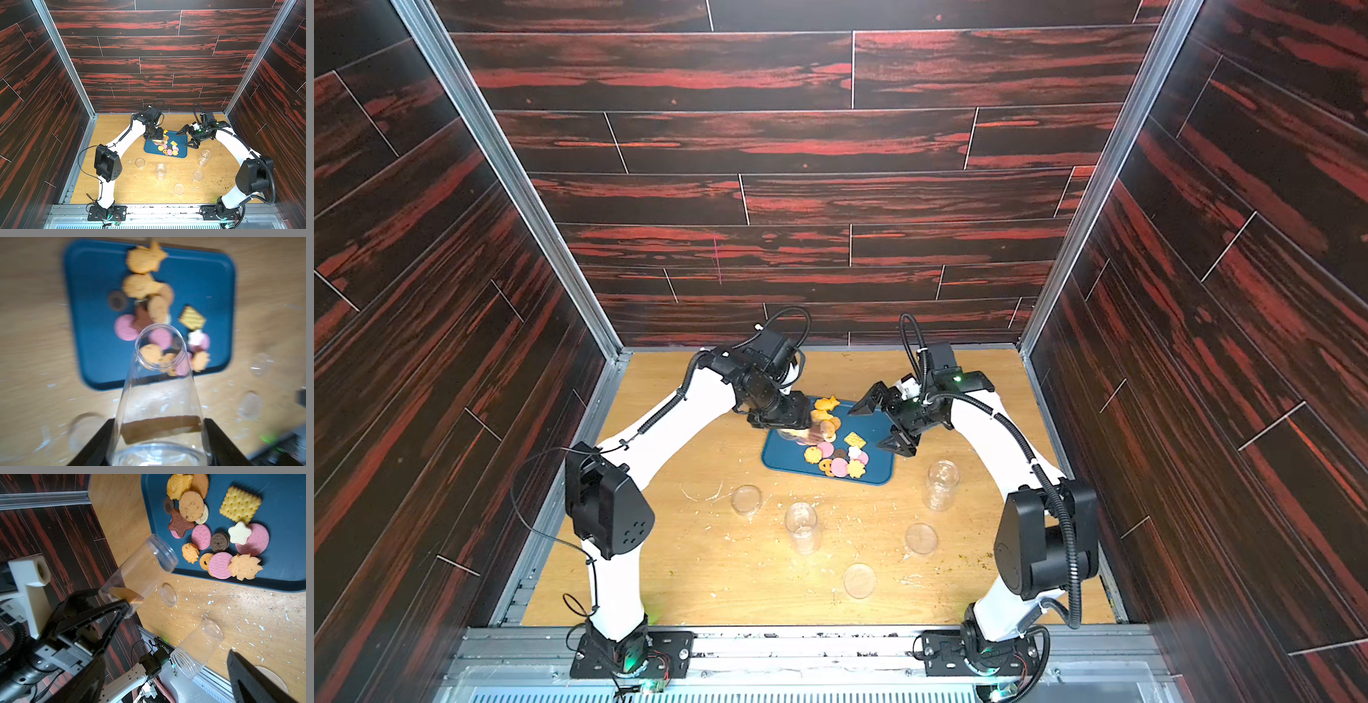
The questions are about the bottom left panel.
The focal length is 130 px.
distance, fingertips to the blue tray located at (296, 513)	20.0 centimeters.
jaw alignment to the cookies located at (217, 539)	Right: 8.5 centimeters, then up: 6.0 centimeters.
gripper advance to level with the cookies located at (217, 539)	16.3 centimeters.
